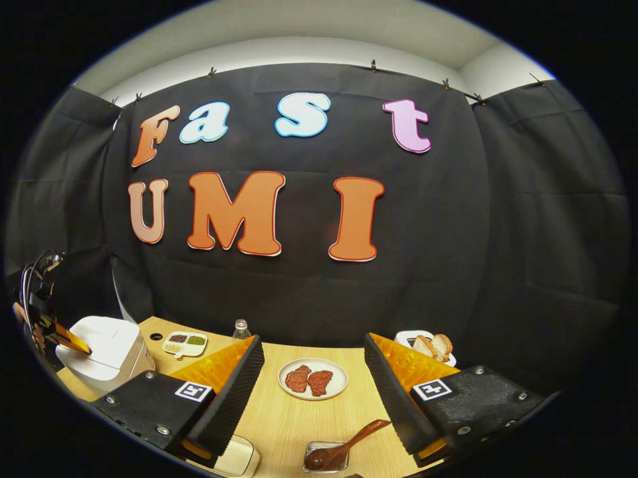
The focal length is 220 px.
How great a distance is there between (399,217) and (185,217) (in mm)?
742

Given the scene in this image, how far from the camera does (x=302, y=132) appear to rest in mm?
619

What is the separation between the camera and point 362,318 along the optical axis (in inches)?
27.36

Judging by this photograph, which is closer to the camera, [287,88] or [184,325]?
[287,88]

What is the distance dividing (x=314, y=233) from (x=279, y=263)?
0.516ft

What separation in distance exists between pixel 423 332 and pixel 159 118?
4.331 ft

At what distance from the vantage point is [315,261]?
0.675 meters

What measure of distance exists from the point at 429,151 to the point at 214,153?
2.491 feet

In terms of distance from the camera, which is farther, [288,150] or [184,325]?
[184,325]

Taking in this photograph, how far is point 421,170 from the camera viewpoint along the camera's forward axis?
63.8 cm

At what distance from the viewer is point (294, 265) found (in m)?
0.678

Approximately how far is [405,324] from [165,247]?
38.75 inches

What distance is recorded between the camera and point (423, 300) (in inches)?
27.01

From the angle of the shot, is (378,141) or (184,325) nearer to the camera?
(378,141)

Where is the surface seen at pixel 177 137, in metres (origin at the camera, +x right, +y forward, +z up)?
(-0.545, 0.602, 0.453)

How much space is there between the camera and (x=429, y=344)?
1.301 feet

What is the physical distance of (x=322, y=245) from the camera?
26.31 inches

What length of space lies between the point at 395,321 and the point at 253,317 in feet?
1.707

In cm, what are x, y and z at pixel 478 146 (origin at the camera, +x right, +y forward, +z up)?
(68.2, 63.1, 45.1)

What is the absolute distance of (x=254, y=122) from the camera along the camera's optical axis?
0.612m

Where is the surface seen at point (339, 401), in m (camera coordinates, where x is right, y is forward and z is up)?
(0.056, 0.384, -0.464)
